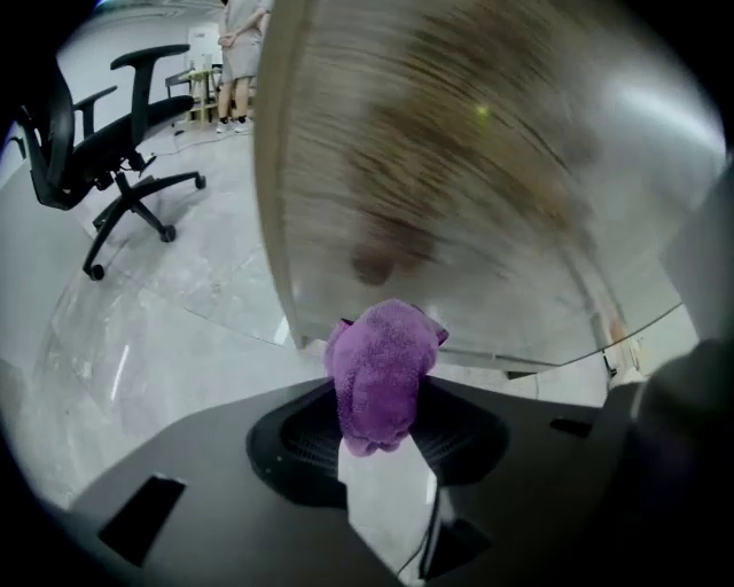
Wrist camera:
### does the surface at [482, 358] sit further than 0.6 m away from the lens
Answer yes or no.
no

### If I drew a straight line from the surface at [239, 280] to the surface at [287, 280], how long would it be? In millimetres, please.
390 mm

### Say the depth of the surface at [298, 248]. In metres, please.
0.13 m

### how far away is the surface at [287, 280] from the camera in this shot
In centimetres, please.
17 cm

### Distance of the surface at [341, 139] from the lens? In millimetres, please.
64 mm

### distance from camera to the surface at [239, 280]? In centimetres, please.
43 cm

